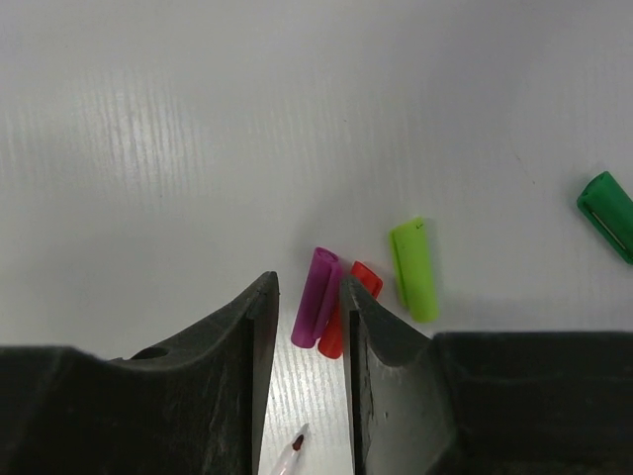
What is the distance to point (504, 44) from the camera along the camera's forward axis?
14.8cm

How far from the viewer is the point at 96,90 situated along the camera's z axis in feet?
0.57

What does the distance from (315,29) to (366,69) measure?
0.089ft

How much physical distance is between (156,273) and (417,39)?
151 mm

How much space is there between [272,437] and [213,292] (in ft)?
0.24

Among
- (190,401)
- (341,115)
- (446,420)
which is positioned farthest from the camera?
(341,115)

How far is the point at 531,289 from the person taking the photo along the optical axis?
15.5 cm

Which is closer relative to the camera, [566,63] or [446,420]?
[446,420]

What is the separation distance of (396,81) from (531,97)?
0.05 metres

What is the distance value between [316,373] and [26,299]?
149 millimetres

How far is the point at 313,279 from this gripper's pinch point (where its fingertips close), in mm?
11

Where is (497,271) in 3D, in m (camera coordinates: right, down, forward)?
(0.070, 0.015, 0.156)

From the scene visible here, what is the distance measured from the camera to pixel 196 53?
167mm

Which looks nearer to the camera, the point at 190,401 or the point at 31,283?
the point at 190,401

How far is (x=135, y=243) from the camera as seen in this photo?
17.9 cm

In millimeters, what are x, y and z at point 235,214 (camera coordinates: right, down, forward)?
(-39, -9, 171)

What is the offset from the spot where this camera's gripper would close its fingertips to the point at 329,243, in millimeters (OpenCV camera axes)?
(6, -13, 16)

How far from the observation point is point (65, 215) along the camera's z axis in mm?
184

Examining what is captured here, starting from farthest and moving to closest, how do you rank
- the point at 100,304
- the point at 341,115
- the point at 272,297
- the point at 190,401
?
the point at 100,304 > the point at 341,115 > the point at 272,297 > the point at 190,401

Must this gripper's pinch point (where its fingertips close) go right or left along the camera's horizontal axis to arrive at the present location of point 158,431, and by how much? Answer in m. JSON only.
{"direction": "left", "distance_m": 0.019}

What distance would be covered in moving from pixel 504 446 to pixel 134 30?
7.94 inches

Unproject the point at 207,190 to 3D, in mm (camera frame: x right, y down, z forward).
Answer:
(-52, -20, 172)

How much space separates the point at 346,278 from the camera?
0.14m

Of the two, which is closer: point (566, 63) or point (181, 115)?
point (566, 63)

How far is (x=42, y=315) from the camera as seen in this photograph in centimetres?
19.1

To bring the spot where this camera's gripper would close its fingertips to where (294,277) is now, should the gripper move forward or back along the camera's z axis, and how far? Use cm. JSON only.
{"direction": "forward", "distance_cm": 2.0}

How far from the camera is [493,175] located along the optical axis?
0.15m
